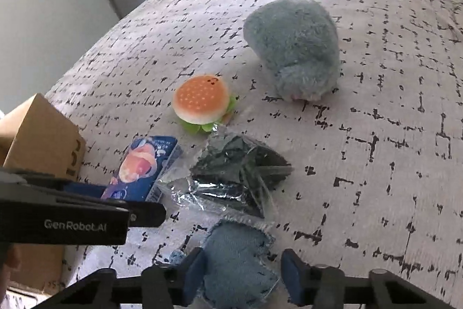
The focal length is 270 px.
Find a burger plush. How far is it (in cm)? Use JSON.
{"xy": [203, 100], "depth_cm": 21.3}
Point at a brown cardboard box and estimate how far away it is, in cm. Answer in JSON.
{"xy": [36, 142], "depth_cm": 21.1}
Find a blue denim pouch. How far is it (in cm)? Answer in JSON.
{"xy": [237, 269], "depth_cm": 12.8}
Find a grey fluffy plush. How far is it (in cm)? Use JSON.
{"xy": [295, 48], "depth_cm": 17.5}
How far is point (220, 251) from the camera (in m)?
0.133
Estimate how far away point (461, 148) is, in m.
0.161
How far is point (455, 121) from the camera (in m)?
0.172
